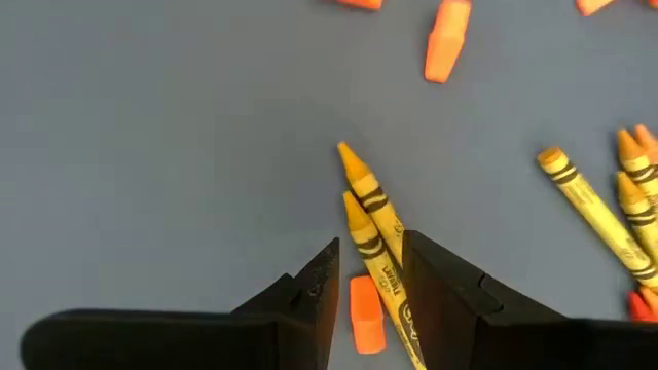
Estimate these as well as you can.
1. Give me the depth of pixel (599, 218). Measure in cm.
14 cm, roughly.
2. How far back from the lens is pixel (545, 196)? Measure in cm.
The camera is 14 cm from pixel (545, 196).
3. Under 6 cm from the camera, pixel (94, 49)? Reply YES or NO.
NO
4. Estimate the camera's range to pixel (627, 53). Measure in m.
0.14 m or so.
